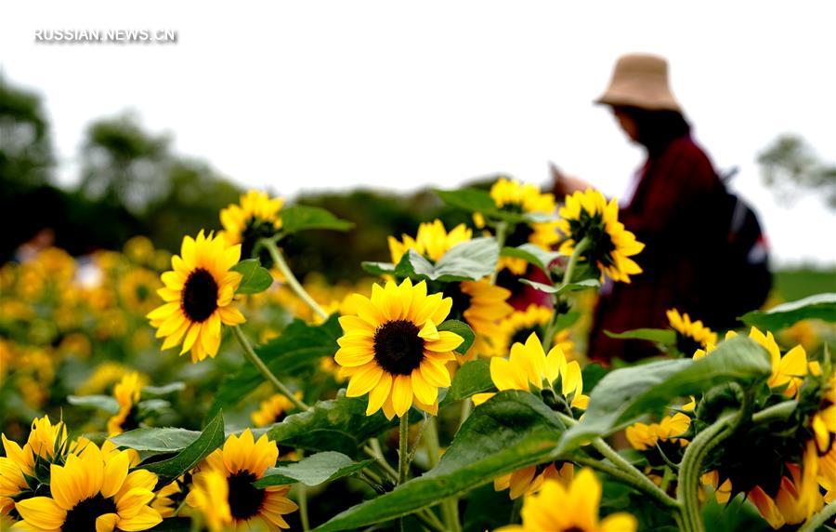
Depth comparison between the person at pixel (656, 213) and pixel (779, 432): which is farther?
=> The person at pixel (656, 213).
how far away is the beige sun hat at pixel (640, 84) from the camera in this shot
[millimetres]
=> Around 3450mm.
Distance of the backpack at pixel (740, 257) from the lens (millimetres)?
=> Around 3288mm.
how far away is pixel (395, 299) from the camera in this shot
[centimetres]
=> Around 172.9cm.
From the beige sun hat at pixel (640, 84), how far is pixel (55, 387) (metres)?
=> Around 2.159m.
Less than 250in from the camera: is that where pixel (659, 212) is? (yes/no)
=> Yes.
